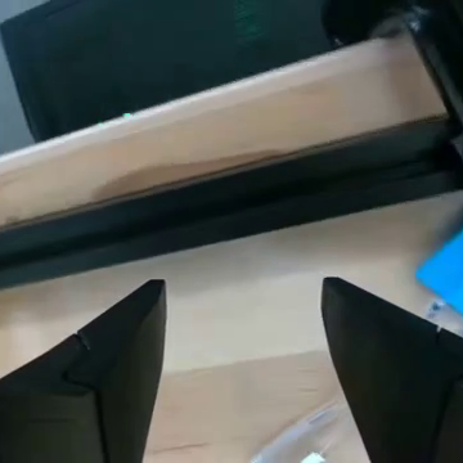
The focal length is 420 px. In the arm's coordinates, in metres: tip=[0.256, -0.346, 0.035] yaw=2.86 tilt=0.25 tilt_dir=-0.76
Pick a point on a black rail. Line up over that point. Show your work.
Black rail: pixel (188, 211)
Spot straight below the gripper: (268, 255)
Offset right in the picture ≈ -0.023 m
Offset up in the picture ≈ 0.018 m
Picture right, in the arm's axes = (cos(yaw), sin(yaw)) = (cos(2.86), sin(2.86)) = (-0.961, 0.278)
Picture up, in the arm's axes = (-sin(yaw), cos(yaw)) = (-0.278, -0.961)
Move = offset right × picture right + offset up × picture up = -0.023 × (-0.961, 0.278) + 0.018 × (-0.278, -0.961) = (0.017, -0.024) m
Goal = tip + move = (0.256, -0.346) + (0.017, -0.024) = (0.273, -0.370) m
Distance to move = √(0.017² + (-0.024)²) = 0.029 m
Lined up already (within 0.02 m)? 0.029 ≥ 0.02, so no
